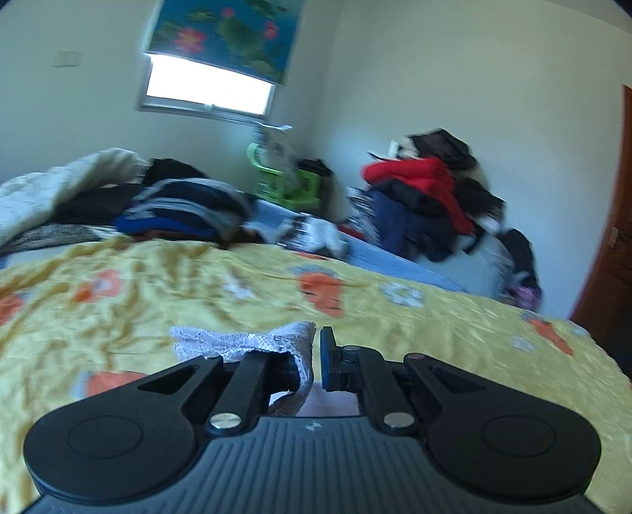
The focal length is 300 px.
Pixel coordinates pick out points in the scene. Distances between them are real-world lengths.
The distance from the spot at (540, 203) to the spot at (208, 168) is 240 centimeters.
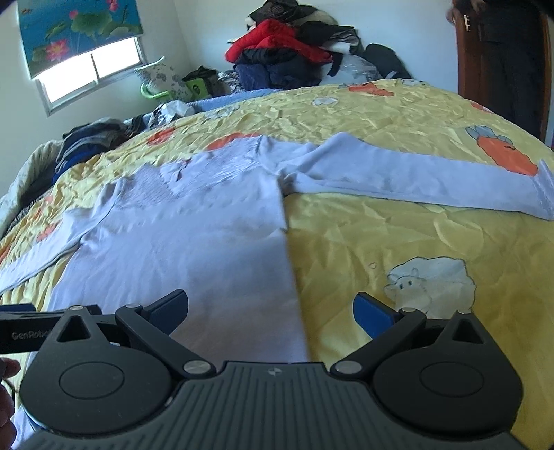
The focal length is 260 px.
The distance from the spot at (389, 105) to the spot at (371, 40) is 163 centimeters.
